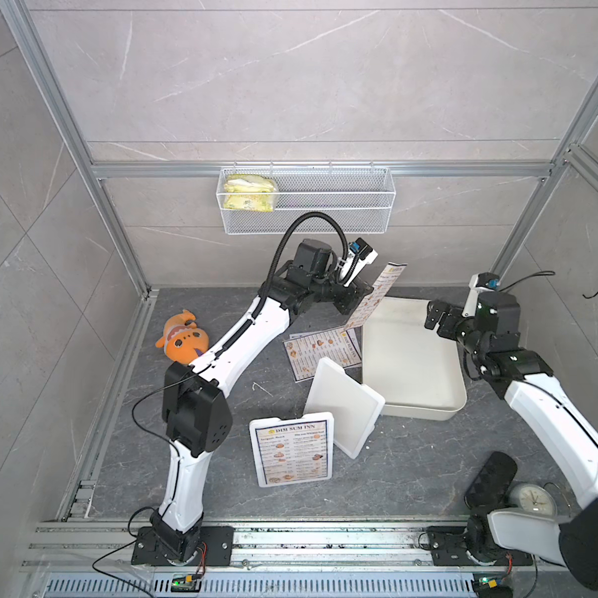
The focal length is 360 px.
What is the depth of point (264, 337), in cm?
59.6
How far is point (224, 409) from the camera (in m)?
0.524
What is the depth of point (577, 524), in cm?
42.8
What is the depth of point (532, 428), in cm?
52.7
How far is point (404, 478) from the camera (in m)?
0.847
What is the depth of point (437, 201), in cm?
103.1
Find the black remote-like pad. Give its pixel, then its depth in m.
(493, 484), 0.805 m
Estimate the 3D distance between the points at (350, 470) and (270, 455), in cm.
21.5
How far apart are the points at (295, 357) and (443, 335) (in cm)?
44.6
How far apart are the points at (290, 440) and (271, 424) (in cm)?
6.2
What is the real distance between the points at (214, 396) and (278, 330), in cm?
16.3
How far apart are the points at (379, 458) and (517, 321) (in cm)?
46.4
